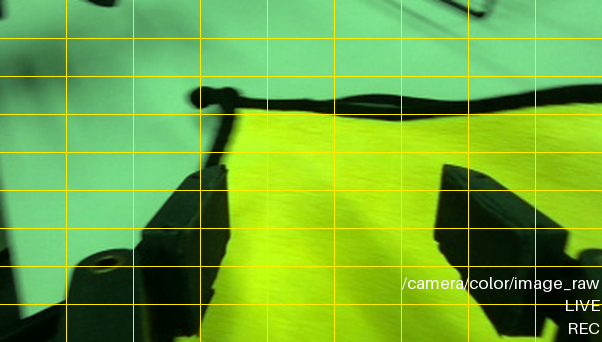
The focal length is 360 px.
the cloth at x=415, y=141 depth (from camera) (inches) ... 7.4
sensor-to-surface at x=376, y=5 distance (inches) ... 11.0
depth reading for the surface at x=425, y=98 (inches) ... 8.6
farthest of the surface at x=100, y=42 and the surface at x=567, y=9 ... surface at x=100, y=42
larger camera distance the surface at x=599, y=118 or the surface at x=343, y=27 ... surface at x=343, y=27
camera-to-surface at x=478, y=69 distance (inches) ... 9.0
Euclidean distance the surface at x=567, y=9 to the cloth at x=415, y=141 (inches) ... 6.9
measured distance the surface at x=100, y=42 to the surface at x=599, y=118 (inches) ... 13.6
